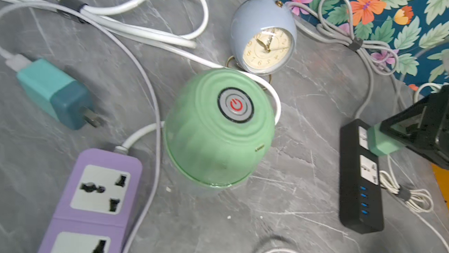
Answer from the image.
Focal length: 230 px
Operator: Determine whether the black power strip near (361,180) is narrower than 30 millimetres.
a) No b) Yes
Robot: a)
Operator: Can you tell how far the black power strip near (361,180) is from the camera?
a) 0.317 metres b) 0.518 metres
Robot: a)
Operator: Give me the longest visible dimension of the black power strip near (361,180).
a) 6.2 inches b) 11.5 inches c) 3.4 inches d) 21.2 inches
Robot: a)
